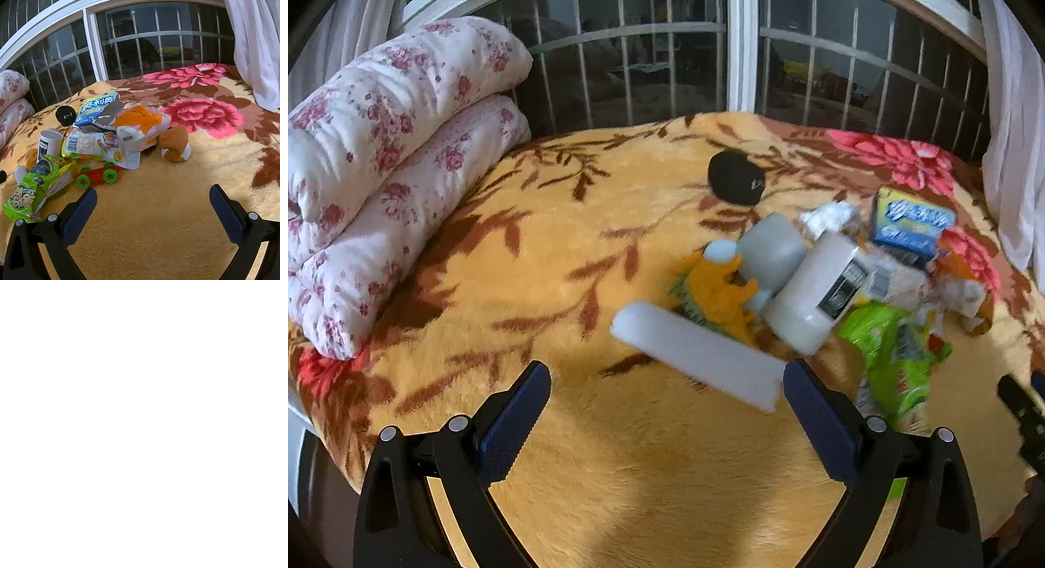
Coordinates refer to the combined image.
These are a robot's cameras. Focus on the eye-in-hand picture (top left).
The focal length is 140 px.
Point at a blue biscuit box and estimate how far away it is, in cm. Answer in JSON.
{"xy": [97, 110], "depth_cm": 19.6}
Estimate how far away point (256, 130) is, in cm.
23.5
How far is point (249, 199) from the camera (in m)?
0.116
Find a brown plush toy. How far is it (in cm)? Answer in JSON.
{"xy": [174, 146], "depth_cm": 18.0}
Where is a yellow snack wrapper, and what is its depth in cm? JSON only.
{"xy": [93, 146], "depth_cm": 20.3}
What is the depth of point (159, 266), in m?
0.086
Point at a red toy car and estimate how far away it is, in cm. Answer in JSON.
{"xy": [97, 173], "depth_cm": 17.5}
